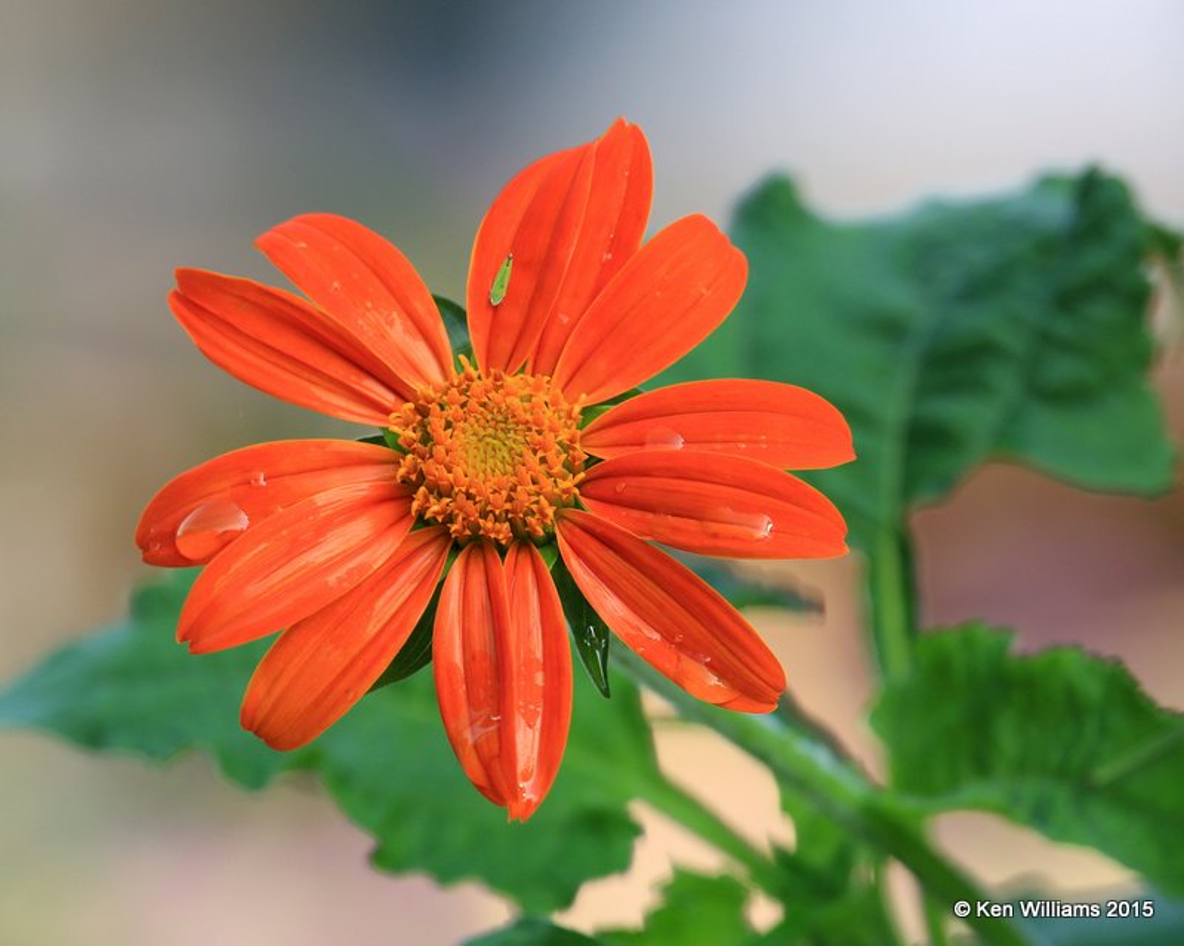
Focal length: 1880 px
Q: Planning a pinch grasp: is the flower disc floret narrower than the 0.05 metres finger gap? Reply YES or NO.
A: YES
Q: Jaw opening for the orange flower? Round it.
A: 0.07 metres
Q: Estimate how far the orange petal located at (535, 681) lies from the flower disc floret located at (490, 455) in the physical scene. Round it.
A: 0.03 metres
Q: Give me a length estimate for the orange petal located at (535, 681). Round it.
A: 0.03 metres
